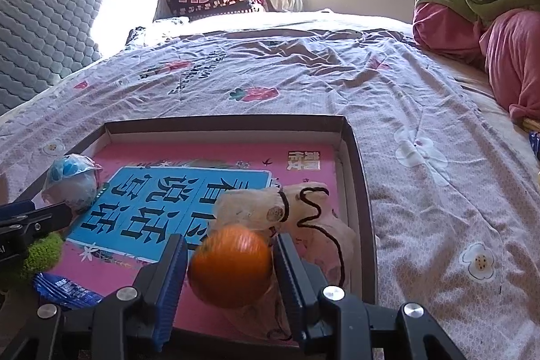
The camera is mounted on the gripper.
Prompt: Suppose a coordinate system puts the blue snack packet @ column 59, row 290 at a lower x than the orange @ column 231, row 266. Toward which image side, left or right, does x increase?
Response: Right.

Prompt: The arm sets a ruler down so it separates the blue snack packet @ column 59, row 290 from the orange @ column 231, row 266. Which side of the ruler is the blue snack packet @ column 59, row 290 on in the image, left or right?
Response: Left.

